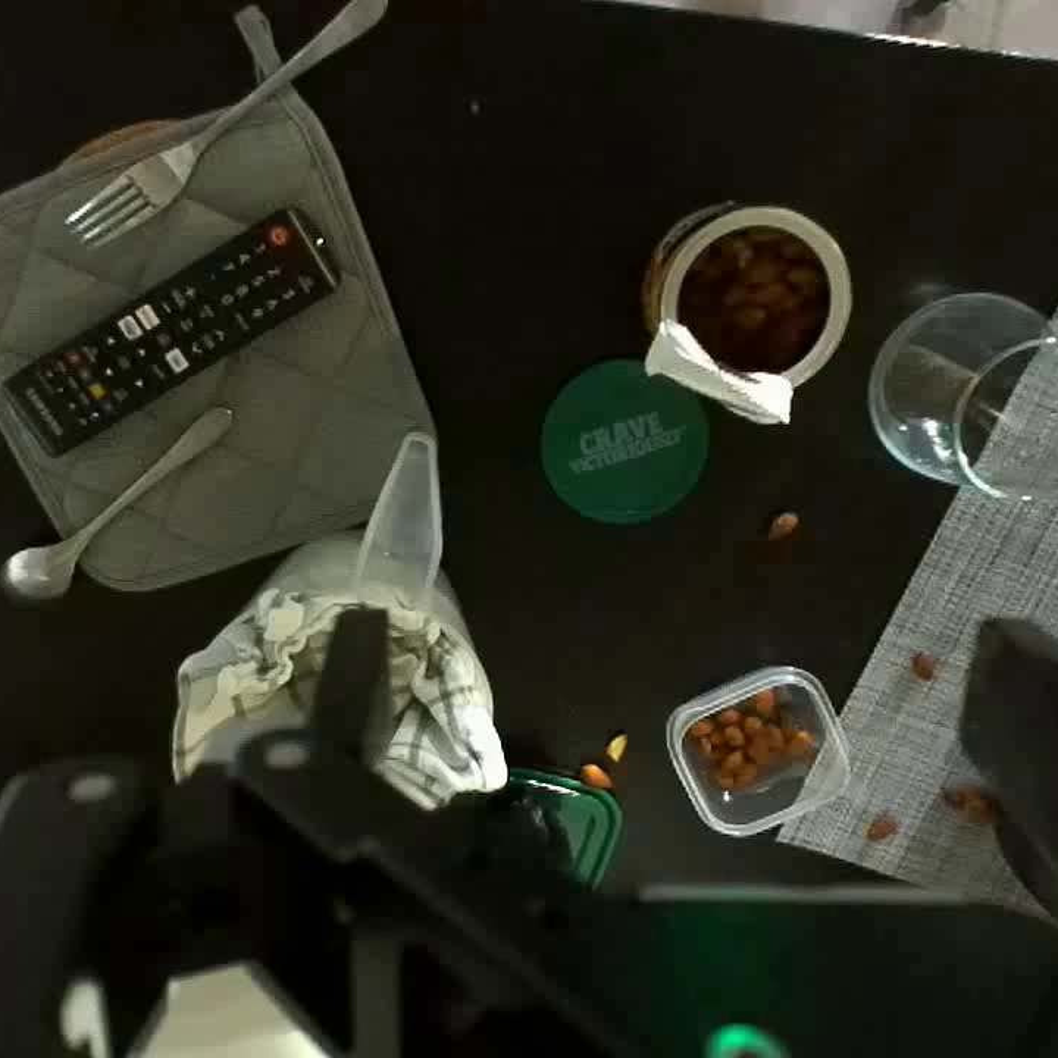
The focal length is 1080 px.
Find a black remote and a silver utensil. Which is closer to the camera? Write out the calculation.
Black remote: pixel (263, 274), depth ≈ 49.8 cm
Silver utensil: pixel (34, 575), depth ≈ 57.4 cm
Depths: 49.8 < 57.4
Answer: black remote
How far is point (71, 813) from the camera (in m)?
0.103
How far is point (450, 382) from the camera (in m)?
0.556
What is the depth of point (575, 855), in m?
0.644
